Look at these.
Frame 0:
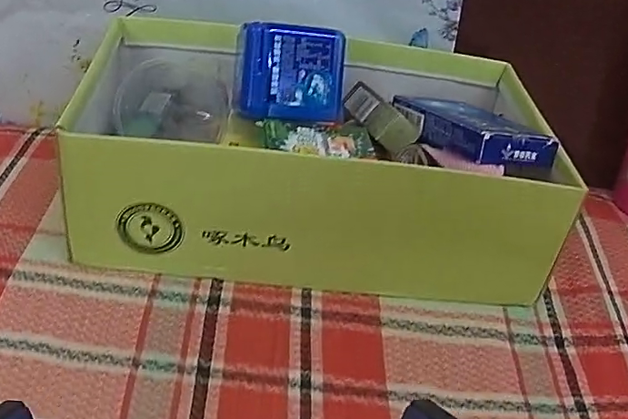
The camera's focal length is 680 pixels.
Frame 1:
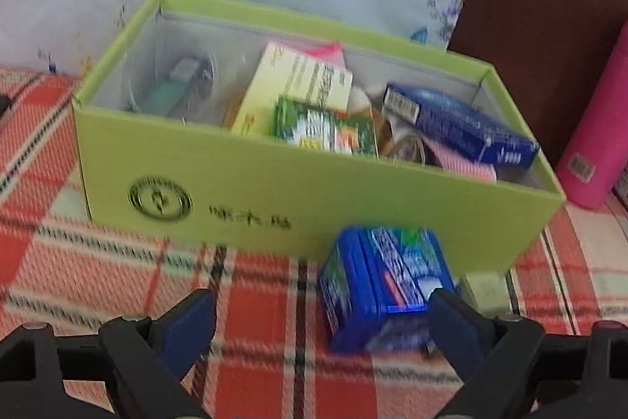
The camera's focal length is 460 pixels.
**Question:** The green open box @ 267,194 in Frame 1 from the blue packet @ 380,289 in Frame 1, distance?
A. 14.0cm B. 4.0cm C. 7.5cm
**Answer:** C.

